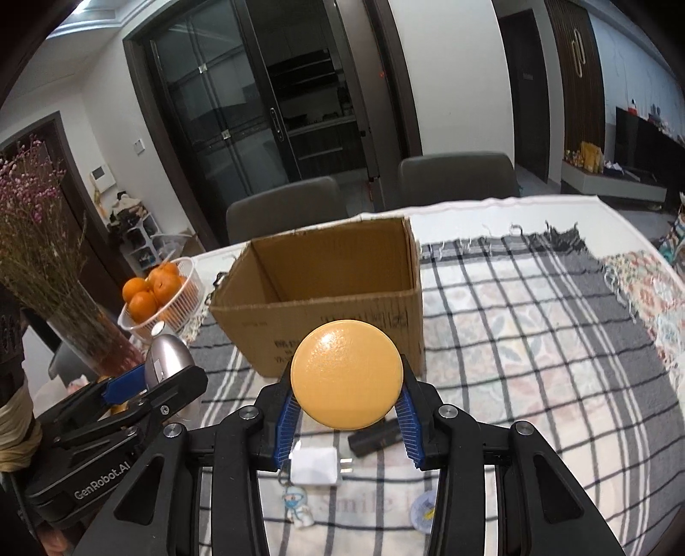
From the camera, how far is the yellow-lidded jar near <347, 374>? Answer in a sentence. From where the picture was taken, the yellow-lidded jar near <347, 374> is about 88 mm away.
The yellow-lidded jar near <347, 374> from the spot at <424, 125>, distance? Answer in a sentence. The distance separating the yellow-lidded jar near <347, 374> and the spot at <424, 125> is roughly 1455 mm.
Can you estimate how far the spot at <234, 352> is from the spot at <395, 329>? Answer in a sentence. A straight line from the spot at <395, 329> to the spot at <234, 352> would be 304 mm long.
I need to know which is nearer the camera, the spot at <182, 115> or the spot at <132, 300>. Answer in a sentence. Between the spot at <182, 115> and the spot at <132, 300>, the one more in the foreground is the spot at <132, 300>.
